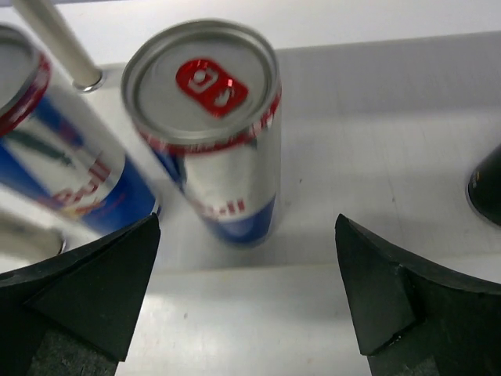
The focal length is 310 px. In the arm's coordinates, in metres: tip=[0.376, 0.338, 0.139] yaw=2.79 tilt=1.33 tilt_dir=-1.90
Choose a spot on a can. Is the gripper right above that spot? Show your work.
Can: at (202, 89)
Spot straight below the gripper: (246, 224)
Gap right in the image ≈ -0.004 m
Gap up in the image ≈ 0.020 m
Image right, in the arm's axes = (cos(yaw), sin(yaw)) = (cos(2.79), sin(2.79)) = (-0.939, 0.344)
Image up, in the arm's axes = (-sin(yaw), cos(yaw)) = (-0.344, -0.939)
Move = gap right × image right + gap up × image up = -0.004 × (-0.939, 0.344) + 0.020 × (-0.344, -0.939) = (-0.003, -0.020) m
Target = tip + move = (0.376, 0.338) + (-0.003, -0.020) = (0.373, 0.318) m
Distance to move = √((-0.003)² + (-0.020)²) = 0.02022 m
Lined up (within 0.02 m)? 0.02022 ≥ 0.02, so no
